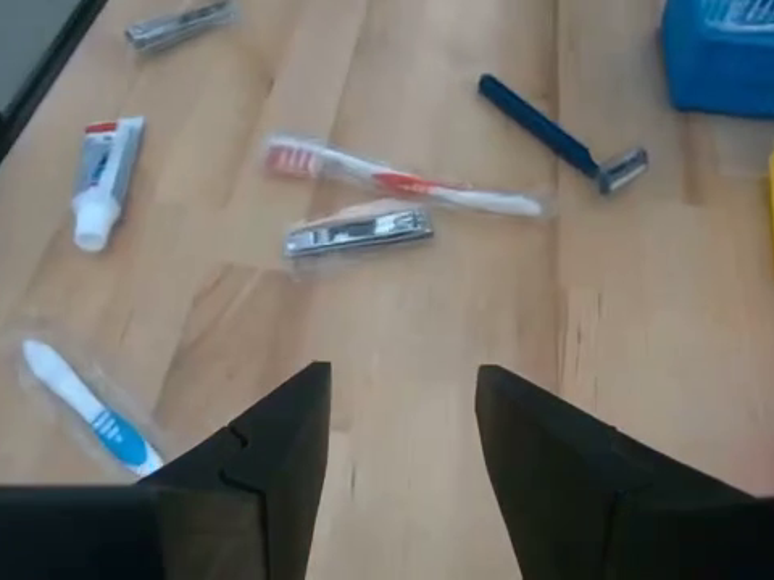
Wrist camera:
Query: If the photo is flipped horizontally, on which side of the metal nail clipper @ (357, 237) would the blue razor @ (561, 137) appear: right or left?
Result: Left
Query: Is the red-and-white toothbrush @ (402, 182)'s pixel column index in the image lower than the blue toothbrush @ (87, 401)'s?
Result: No
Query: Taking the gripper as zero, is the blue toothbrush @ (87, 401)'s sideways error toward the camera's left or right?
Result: Left
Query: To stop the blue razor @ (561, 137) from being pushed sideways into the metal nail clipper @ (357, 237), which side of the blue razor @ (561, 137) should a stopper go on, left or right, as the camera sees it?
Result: Left
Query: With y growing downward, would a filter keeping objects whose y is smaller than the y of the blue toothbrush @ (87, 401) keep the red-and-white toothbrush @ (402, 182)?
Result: Yes
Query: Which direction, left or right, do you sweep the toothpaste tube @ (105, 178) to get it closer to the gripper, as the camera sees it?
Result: Right
